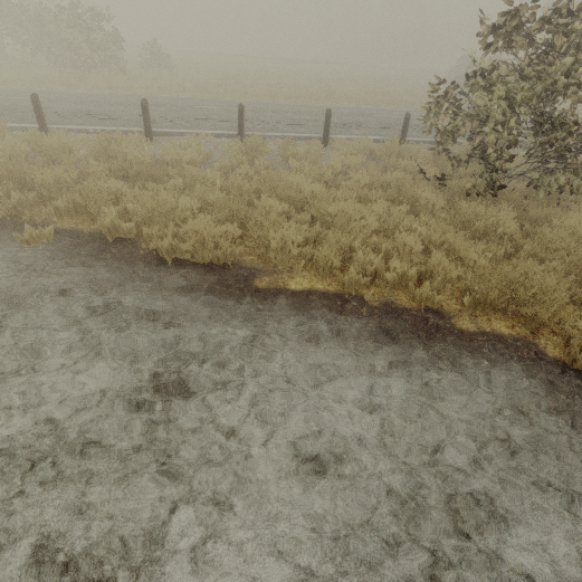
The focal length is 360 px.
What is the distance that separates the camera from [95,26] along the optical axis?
18.8 metres

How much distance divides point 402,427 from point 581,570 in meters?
1.47

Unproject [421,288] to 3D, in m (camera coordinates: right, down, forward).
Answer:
(1.78, -0.03, 4.86)

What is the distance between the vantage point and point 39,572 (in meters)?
2.36

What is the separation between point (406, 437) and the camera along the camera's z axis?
10.9 feet

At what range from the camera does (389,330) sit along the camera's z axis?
4.40 m

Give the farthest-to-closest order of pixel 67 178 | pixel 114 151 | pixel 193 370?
1. pixel 114 151
2. pixel 67 178
3. pixel 193 370

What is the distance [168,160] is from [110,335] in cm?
525

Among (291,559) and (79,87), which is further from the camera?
(79,87)

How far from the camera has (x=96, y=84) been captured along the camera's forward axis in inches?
667

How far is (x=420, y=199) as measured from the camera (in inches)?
270

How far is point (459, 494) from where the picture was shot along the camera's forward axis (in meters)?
2.93

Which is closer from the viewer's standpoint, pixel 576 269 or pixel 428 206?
pixel 576 269

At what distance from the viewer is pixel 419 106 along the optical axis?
20271mm

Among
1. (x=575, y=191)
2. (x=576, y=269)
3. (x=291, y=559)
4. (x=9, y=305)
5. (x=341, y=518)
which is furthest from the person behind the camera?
(x=575, y=191)

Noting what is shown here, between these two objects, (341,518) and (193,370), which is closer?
(341,518)

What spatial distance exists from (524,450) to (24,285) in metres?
5.94

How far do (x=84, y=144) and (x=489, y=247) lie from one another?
9758mm

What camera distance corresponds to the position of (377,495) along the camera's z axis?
2891mm

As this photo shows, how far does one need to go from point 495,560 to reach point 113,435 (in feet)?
10.2

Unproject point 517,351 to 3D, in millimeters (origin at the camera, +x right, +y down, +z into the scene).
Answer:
(2687, 710, 4248)
